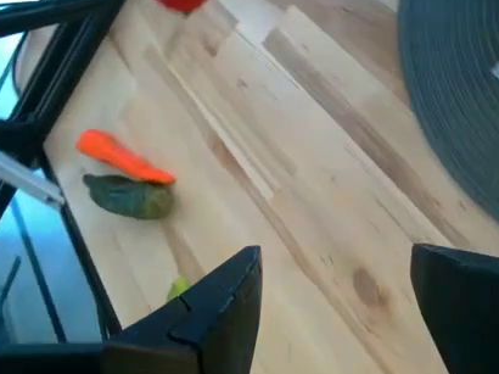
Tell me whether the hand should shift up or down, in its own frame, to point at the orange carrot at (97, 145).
down
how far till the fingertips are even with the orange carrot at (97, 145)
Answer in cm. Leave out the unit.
32.7
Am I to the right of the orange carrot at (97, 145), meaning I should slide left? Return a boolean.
true
